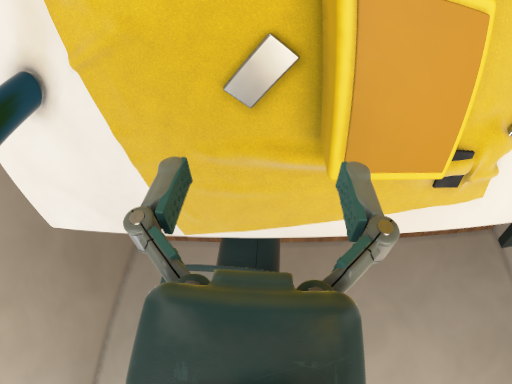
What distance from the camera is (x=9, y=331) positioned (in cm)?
66.8

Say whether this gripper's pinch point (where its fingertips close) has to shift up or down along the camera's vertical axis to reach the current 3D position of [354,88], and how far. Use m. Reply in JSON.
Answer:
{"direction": "up", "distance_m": 0.067}

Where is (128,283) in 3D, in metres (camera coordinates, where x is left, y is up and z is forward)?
(0.948, -0.680, 1.677)

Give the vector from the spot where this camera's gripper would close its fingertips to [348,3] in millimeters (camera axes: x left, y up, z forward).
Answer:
(-57, 113, 11)

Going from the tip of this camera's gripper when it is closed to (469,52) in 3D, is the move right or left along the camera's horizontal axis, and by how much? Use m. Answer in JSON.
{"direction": "right", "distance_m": 0.162}

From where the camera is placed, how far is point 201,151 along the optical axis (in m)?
0.326

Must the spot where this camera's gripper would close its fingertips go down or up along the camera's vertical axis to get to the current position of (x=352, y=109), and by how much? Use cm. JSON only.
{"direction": "up", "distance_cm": 5.4}

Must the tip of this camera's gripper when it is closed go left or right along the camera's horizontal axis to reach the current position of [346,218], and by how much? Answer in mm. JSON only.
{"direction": "right", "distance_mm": 34}

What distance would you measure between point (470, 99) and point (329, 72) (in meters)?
0.133

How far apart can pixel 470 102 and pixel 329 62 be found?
0.443 ft

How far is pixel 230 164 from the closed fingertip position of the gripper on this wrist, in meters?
0.226

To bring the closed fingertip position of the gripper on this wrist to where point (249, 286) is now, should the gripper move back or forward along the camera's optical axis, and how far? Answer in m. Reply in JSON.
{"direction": "back", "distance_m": 0.057}

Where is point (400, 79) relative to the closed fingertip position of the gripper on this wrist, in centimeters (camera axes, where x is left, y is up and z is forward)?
(-10.5, 7.4, 4.1)

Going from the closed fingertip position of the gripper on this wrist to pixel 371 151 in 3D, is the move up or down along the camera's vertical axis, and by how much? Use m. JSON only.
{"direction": "up", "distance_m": 0.026}

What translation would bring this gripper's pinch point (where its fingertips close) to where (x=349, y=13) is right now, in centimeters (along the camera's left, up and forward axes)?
(-5.9, 10.8, 1.6)

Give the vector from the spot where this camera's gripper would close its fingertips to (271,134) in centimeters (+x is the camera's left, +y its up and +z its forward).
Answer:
(-1.5, 5.8, 18.3)

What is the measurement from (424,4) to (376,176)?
16.6 cm

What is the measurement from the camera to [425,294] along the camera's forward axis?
137.2cm

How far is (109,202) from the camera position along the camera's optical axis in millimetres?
427

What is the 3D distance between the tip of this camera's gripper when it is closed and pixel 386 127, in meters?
0.136
